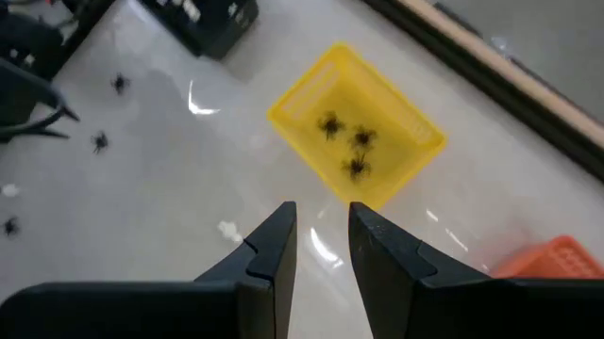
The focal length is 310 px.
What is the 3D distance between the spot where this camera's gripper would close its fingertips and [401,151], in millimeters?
255

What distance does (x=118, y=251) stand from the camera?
16.72 inches

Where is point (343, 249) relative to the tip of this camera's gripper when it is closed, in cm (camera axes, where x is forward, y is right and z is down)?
(24.0, 3.9, 7.4)

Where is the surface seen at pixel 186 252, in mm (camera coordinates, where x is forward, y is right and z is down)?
(398, -148, 110)

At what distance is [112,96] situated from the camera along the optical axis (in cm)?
45.4

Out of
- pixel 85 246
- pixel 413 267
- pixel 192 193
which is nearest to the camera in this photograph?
pixel 413 267

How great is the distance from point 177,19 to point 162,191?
0.240 m

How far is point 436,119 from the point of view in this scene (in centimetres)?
33.9

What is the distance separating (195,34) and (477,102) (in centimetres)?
36.5

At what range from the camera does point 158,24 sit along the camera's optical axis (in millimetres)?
447

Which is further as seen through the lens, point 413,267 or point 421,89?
point 421,89

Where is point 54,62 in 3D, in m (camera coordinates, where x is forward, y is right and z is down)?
(0.476, -0.386, -0.166)

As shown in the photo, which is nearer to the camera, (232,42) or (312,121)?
(312,121)

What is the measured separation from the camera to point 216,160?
401mm

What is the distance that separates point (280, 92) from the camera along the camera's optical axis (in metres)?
0.388

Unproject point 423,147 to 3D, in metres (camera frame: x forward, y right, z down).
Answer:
(0.326, 0.131, -0.022)

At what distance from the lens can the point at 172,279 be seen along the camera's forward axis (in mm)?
400

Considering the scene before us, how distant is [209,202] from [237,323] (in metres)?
0.379

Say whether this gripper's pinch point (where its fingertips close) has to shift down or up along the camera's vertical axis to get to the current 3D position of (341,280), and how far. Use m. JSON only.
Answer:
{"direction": "down", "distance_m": 0.108}

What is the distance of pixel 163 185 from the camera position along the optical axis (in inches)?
16.43

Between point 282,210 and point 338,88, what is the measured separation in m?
0.290

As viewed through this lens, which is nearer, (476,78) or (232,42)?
(476,78)

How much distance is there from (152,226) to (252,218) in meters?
0.147

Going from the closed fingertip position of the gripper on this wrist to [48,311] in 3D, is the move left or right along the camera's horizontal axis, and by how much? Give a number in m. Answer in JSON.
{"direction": "left", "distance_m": 0.038}

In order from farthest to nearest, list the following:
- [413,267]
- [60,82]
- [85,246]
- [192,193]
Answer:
[60,82], [85,246], [192,193], [413,267]

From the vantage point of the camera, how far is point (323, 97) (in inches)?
14.35

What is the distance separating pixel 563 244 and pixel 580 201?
0.076m
